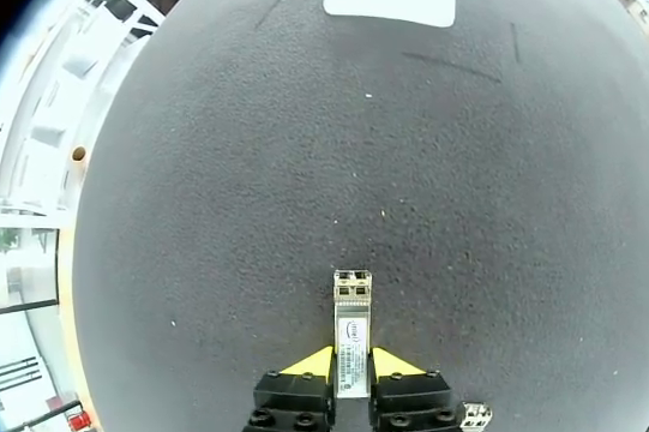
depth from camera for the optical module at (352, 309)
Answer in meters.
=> about 0.100 m
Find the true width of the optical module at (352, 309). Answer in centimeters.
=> about 1.5 cm
